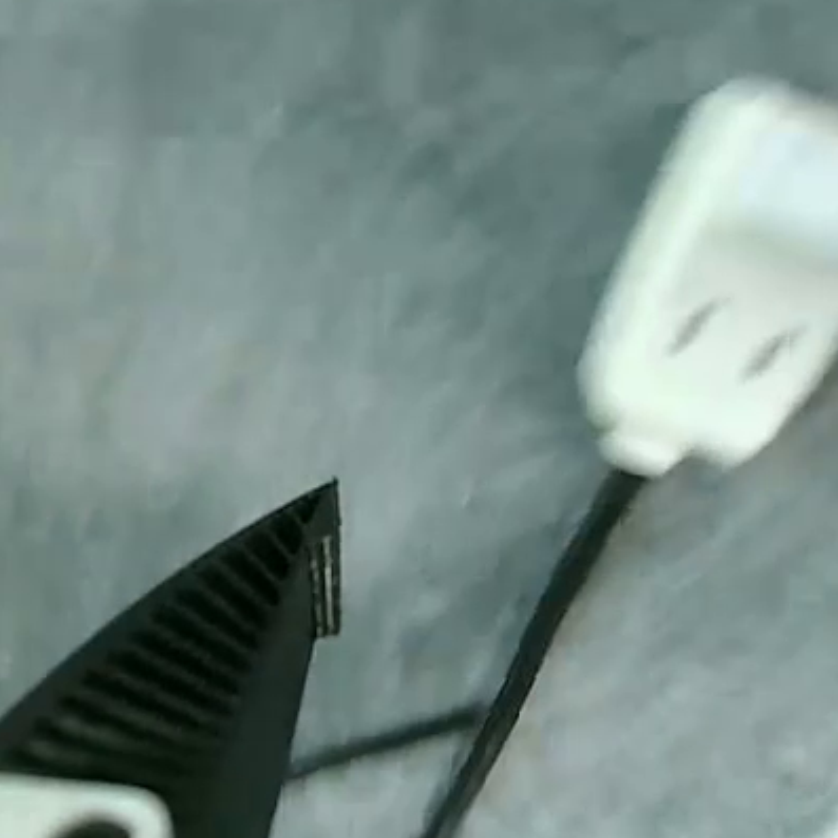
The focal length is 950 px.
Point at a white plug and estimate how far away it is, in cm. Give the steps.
Location: (790, 203)
Opposite edges: (666, 161), (824, 370)
Size in pixels = sqrt((824 - 666)**2 + (370 - 161)**2) = 262 px
Physical size ~ 3.9 cm
Distance = focal length * physical size / size in pixels = 950 * 3.9 / 262 = 14.1 cm
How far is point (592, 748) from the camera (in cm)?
18.9
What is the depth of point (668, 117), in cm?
14.5
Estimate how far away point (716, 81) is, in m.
0.142
